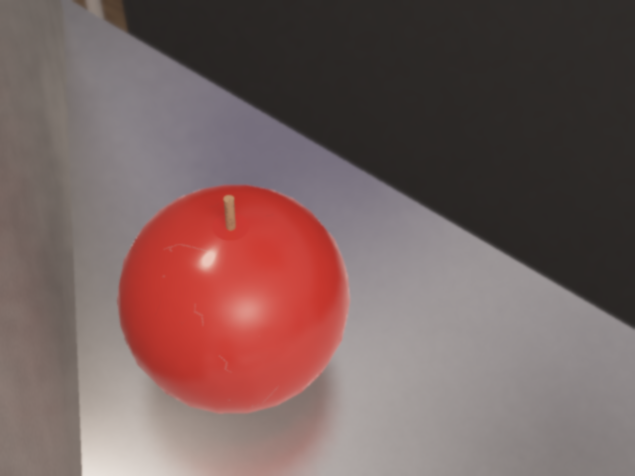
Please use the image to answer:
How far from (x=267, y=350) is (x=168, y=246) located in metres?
0.036

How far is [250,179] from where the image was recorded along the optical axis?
0.873 feet

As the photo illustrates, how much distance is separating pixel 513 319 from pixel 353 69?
49.9 centimetres

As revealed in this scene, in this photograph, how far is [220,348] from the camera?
16.1 centimetres

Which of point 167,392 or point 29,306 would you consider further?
point 167,392

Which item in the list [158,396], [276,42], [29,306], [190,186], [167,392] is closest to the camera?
[29,306]

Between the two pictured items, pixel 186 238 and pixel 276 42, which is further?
pixel 276 42

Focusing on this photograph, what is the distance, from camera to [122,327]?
0.177m

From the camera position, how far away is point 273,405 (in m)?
0.181

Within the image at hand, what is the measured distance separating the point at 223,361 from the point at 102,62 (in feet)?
0.669

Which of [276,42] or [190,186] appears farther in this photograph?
[276,42]

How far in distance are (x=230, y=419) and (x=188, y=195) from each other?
0.226 ft

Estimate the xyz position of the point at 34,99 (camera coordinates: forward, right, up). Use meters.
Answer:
(0.211, -0.090, 0.044)

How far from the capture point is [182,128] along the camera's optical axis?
285 mm

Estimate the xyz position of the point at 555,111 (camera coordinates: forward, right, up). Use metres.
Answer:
(0.559, 0.200, 0.107)

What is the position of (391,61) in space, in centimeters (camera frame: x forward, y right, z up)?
(64.5, 7.2, 17.1)

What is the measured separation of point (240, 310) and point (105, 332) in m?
0.077

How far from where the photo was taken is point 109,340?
0.214 metres

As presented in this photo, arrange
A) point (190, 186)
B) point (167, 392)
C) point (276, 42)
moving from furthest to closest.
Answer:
1. point (276, 42)
2. point (190, 186)
3. point (167, 392)

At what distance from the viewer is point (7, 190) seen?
0.155 m

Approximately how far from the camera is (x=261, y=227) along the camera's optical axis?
0.170 m

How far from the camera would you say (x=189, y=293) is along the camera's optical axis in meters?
0.161

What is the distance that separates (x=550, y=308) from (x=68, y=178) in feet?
0.610
